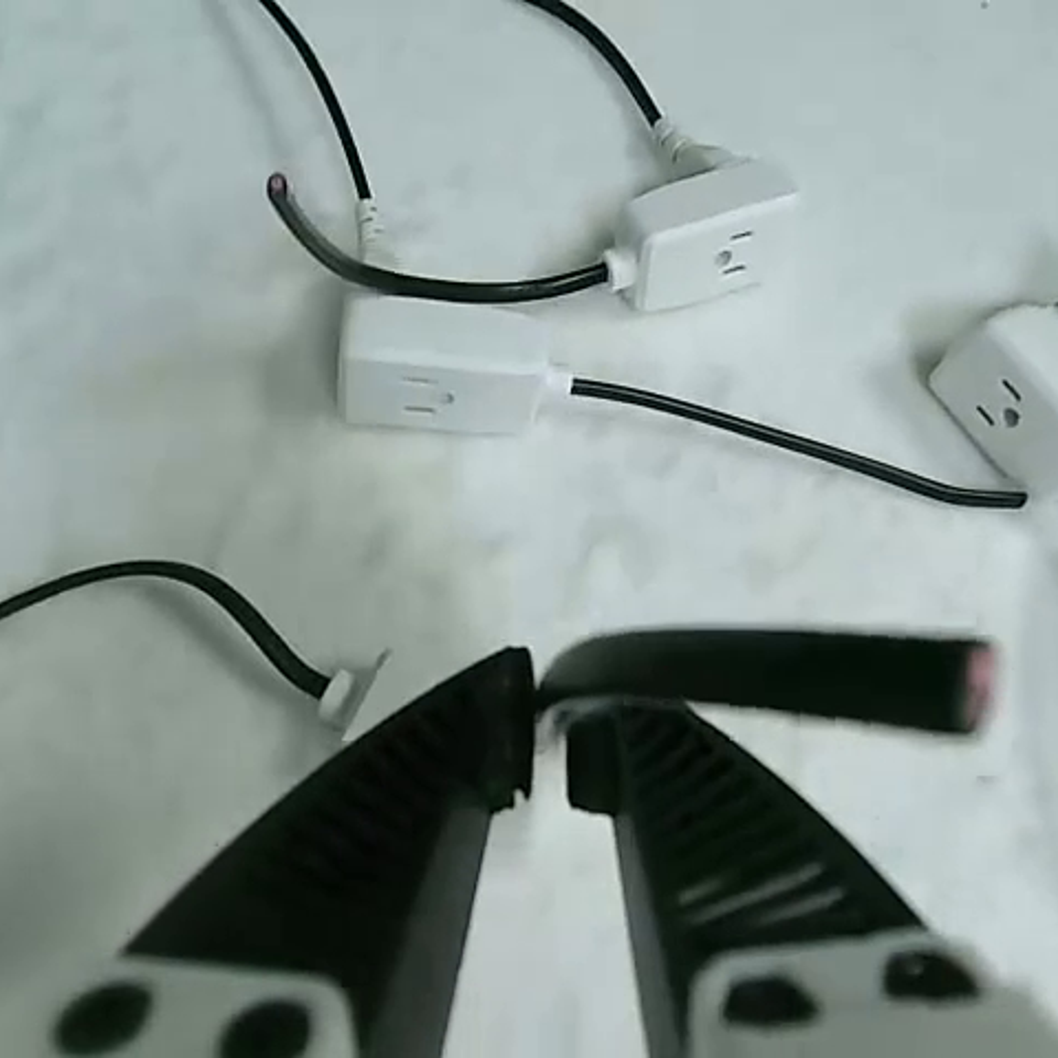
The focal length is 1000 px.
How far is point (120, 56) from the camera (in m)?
0.29
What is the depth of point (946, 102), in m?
0.33
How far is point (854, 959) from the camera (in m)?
0.08
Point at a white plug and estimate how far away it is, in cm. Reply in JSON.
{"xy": [704, 236], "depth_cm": 26.6}
